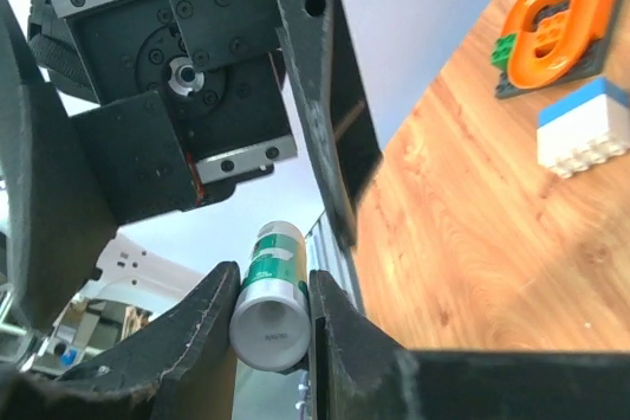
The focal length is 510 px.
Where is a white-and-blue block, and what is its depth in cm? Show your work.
Pixel: (583, 129)
Opposite edges: (568, 95), (598, 162)
Span in pixels = sqrt((598 - 568)**2 + (162 - 95)**2) = 73 px
Physical span ~ 6.5 cm
Distance from the camera = focal length * physical span / span in pixels = 510 * 6.5 / 73 = 45.4 cm
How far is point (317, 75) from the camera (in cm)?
15.4
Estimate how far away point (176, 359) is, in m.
0.081
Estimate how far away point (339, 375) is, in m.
0.070
